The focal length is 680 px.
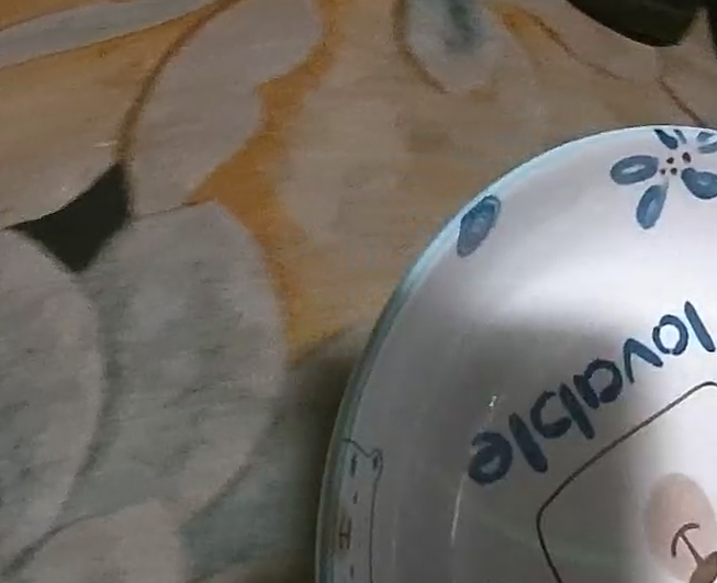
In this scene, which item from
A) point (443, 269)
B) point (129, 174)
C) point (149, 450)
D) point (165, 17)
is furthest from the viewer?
point (165, 17)

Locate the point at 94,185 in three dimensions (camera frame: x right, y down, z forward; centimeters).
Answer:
(-9.0, -4.0, 22.0)

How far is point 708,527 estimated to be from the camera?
0.430ft

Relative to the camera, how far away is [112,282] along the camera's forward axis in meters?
0.205

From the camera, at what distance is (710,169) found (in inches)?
5.40

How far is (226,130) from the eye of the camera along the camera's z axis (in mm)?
236

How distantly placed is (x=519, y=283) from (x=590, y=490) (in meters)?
0.045

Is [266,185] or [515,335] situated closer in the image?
[515,335]

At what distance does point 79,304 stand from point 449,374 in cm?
13.0

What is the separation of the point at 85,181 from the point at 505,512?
0.177 m

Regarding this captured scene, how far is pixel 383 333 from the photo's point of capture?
0.112 metres

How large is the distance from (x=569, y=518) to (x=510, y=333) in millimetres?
40

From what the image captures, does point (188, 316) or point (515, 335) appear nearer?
point (515, 335)

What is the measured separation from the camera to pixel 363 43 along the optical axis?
26.6 cm

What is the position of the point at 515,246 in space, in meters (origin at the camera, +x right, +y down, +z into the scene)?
(0.030, -0.009, 0.128)

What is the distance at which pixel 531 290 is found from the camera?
134 millimetres

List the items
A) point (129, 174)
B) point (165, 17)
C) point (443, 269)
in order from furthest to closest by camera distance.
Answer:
1. point (165, 17)
2. point (129, 174)
3. point (443, 269)

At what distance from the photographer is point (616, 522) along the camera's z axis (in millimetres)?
128

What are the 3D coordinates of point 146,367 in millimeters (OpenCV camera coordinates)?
(-63, 21, 194)

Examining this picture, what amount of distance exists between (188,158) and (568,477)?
0.166m

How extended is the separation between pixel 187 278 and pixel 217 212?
0.085ft

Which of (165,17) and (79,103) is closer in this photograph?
(79,103)

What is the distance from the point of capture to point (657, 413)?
0.454ft
